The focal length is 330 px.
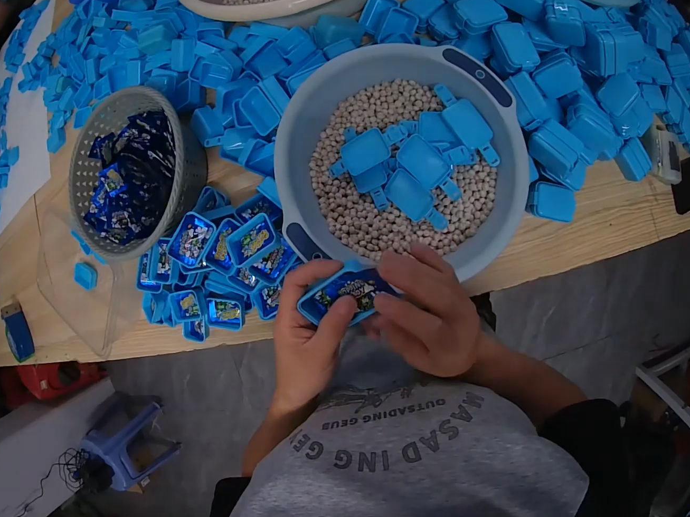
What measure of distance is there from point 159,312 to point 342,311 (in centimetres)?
36.2

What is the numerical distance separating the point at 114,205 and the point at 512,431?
1.769 ft

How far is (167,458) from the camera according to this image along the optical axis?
1.47m

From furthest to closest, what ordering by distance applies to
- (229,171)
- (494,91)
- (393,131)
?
(229,171)
(393,131)
(494,91)

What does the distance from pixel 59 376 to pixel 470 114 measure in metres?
2.11

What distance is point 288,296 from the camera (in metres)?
0.23

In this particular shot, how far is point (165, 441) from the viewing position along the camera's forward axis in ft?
5.14

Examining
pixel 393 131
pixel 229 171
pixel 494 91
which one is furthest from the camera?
pixel 229 171

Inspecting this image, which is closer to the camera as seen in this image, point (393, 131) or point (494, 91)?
point (494, 91)

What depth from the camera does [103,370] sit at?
1.62m

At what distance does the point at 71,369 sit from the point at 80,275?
1428 millimetres

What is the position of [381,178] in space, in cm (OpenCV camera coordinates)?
(4.2, -9.1, 36.1)

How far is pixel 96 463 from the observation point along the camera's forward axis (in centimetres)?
99.4

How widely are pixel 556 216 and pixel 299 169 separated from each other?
1.004 feet

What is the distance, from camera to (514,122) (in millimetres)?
279

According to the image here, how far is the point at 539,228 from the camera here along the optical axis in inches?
14.61

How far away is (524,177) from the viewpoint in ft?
0.93

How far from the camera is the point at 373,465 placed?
19.4 cm

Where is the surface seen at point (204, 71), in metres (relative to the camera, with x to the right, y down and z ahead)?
(-0.184, -0.263, 0.365)

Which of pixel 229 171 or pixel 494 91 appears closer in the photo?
pixel 494 91

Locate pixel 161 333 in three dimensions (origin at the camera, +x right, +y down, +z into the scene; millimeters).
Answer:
(-305, 124, 469)

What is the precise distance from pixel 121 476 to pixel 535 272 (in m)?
1.83
